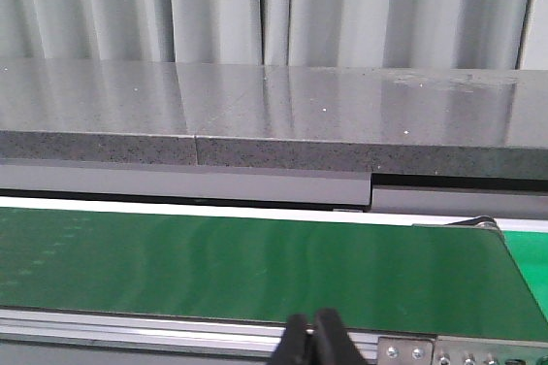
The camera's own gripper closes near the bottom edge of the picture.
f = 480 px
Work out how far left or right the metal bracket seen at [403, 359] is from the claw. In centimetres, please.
Something like 5.7 centimetres to the right.
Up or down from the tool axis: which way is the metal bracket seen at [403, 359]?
Go down.
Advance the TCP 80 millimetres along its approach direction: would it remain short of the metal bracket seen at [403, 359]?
Yes
